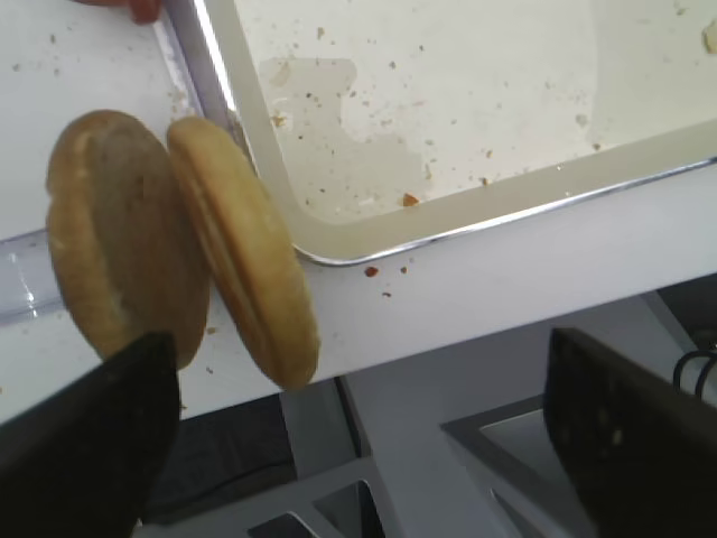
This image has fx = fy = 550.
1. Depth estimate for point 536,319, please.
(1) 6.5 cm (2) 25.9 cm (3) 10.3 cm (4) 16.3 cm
2
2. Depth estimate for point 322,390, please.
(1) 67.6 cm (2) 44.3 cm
1
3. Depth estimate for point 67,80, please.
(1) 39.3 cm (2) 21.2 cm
2
